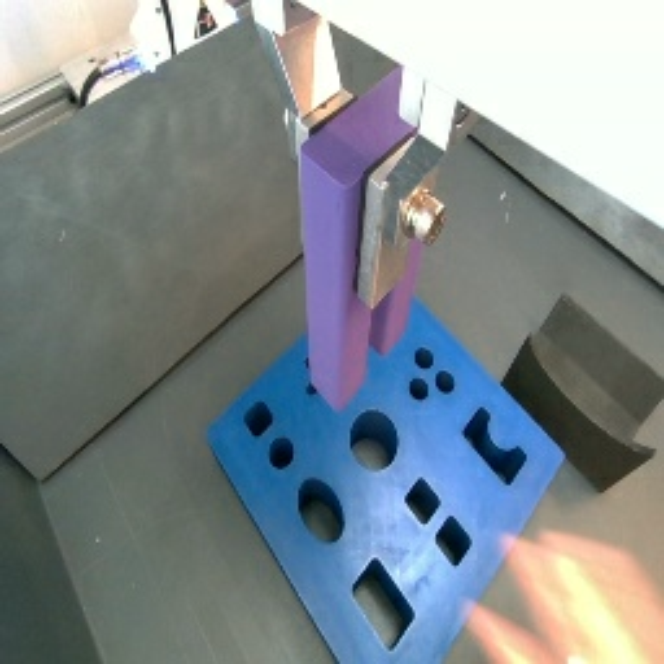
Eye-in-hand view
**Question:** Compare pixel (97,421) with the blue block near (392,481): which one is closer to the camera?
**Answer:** the blue block near (392,481)

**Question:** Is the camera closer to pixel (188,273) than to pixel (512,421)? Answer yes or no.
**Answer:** no

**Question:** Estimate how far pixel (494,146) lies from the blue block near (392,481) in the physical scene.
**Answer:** 428 millimeters

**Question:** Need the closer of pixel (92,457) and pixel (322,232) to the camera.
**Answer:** pixel (322,232)

